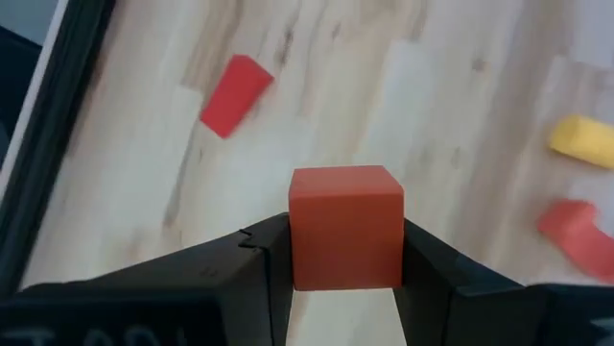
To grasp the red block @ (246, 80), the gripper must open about 3.1 cm.
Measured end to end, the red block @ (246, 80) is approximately 6.4 cm.
